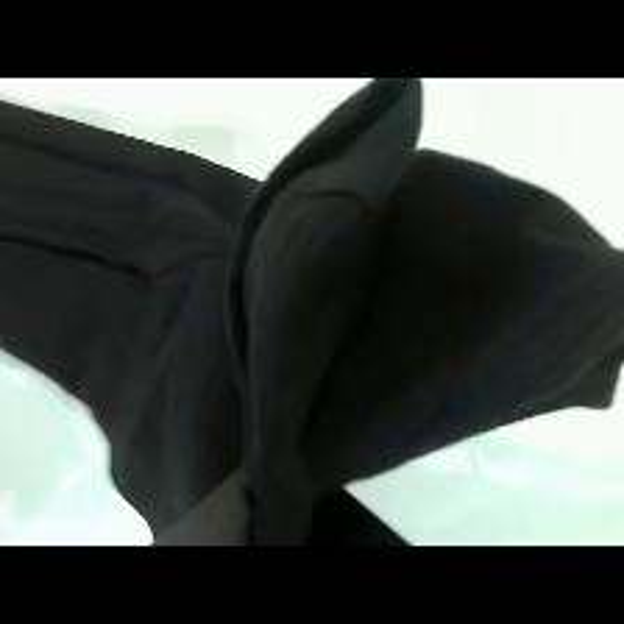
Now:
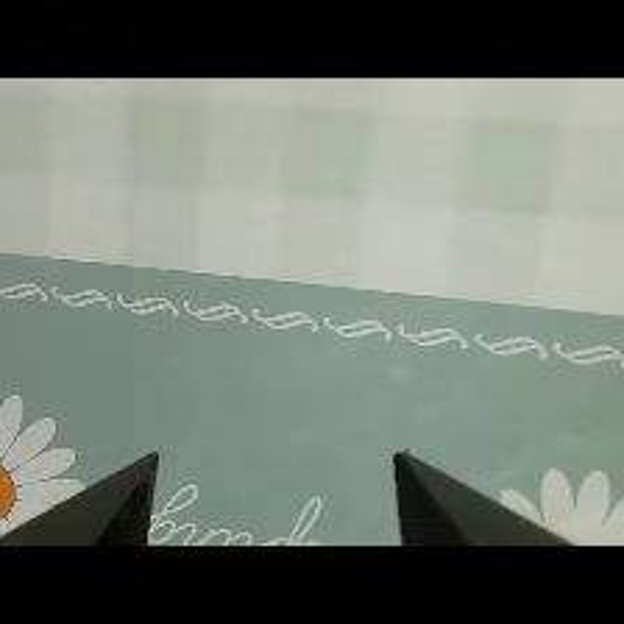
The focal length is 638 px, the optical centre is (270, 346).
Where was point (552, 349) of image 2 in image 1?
out of view
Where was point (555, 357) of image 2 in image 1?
out of view
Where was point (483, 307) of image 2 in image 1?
out of view
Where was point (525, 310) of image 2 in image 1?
out of view
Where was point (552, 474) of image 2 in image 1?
out of view
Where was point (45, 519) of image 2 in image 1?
on the gripper
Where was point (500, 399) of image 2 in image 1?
out of view
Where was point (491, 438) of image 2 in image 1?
out of view
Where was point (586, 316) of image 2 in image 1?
out of view
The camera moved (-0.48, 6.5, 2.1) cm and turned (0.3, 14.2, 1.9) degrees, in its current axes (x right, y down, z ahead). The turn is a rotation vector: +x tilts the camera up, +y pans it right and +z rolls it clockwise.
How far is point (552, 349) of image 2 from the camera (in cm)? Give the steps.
Same point in image 1: out of view, so can't triangulate
Estimated depth ~ 29.6 cm
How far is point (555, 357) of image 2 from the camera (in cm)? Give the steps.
Same point in image 1: out of view, so can't triangulate
Estimated depth ~ 29.6 cm
